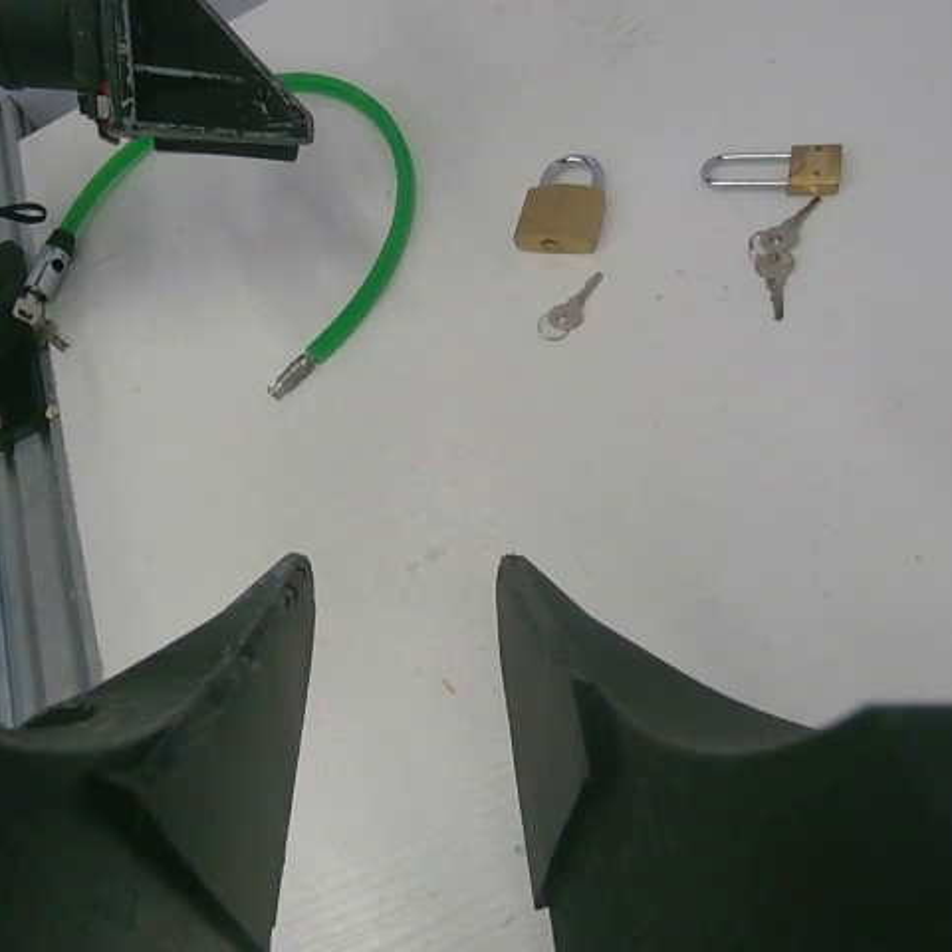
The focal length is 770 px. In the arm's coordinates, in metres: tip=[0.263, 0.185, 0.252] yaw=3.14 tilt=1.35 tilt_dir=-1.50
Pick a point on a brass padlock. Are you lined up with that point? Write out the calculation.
Brass padlock: pixel (562, 217)
Going straight down, the gripper lands at: (557, 738)
Offset right in the image ≈ 0.028 m
Offset up in the image ≈ 0.293 m
Image right, in the arm's axes = (cos(yaw), sin(yaw)) = (cos(3.14), sin(3.14)) = (-1.000, 0.002)
Image up, in the arm's axes = (-sin(yaw), cos(yaw)) = (-0.002, -1.000)
Move = offset right · image right + offset up · image up = 0.028 · (-1.000, 0.002) + 0.293 · (-0.002, -1.000) = (-0.029, -0.293) m
Target = tip + move = (0.263, 0.185) + (-0.029, -0.293) = (0.234, -0.108) m
Distance to move = √((-0.029)² + (-0.293)²) = 0.294 m
Lined up (within 0.02 m)? 0.294 ≥ 0.02, so no
